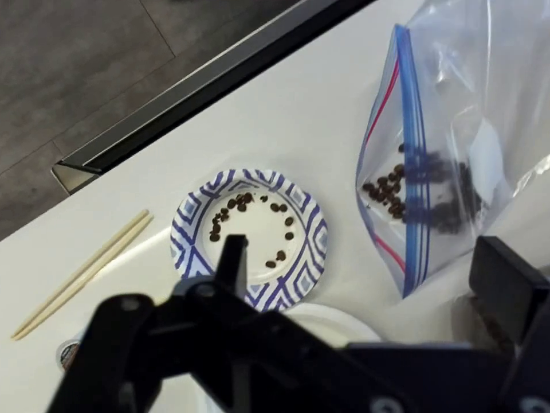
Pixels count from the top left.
I need to know if the sparse bowl @ 264,229 is closer than 20 in to the camera.
A. No B. Yes
B
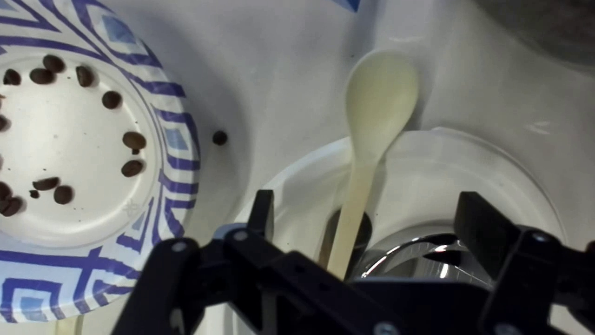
I need to know if the plate @ 433,186 is closer than 5.1 in to the camera.
A. Yes B. No
B
